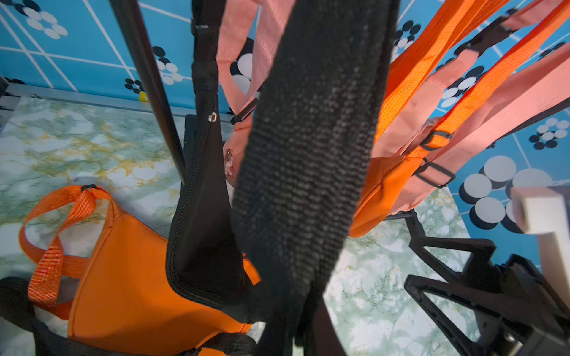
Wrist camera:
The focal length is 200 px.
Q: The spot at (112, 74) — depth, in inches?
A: Somewhere near 15.5 in.
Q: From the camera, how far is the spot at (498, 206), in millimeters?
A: I'd estimate 643 mm.
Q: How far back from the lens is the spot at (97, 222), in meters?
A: Maybe 0.327 m.
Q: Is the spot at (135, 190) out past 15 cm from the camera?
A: Yes.
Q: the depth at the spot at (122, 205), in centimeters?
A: Around 34.7 cm.
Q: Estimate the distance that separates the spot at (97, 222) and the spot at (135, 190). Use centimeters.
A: Roughly 6.7 cm in a straight line.
